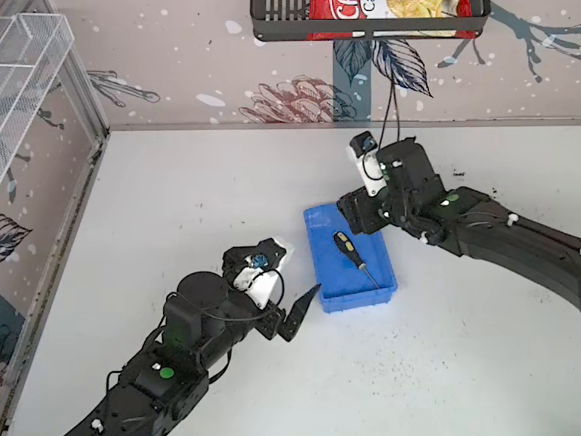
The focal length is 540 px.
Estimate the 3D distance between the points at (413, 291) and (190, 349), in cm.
48.3
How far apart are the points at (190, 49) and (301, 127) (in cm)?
30.8
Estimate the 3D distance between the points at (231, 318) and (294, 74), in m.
0.65
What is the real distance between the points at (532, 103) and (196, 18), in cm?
75.9
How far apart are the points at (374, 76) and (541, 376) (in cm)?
66.9
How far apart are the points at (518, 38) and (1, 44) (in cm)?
95.3
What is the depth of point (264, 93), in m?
1.22
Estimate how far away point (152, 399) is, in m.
0.57
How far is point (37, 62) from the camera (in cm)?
83.1
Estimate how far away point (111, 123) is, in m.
1.27
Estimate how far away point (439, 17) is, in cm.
89.8
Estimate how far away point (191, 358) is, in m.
0.61
